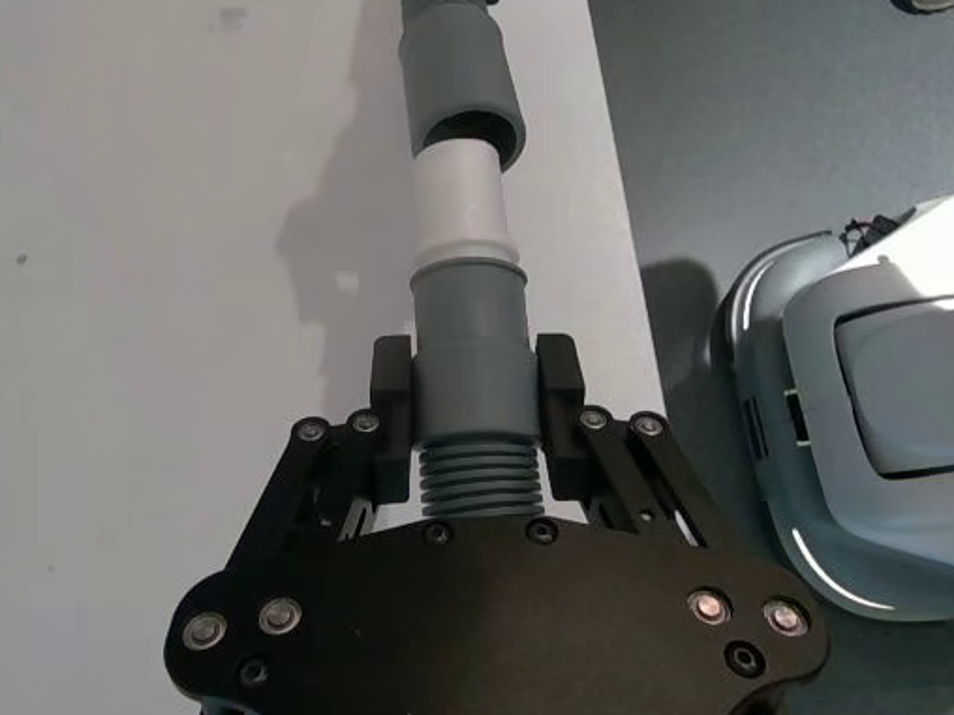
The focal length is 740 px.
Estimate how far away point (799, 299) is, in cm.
74.3
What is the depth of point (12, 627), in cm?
29.3
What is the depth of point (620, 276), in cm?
32.6
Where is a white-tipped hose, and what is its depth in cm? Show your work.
Position in the image: (459, 181)
Opposite edges: (418, 206), (502, 200)
Apparent size = √((502 - 418)² + (206 - 200)²) = 84 px
Real size ≈ 2.1 cm
Depth = focal length · real size / apparent size = 740 · 2.1 / 84 = 18.5 cm
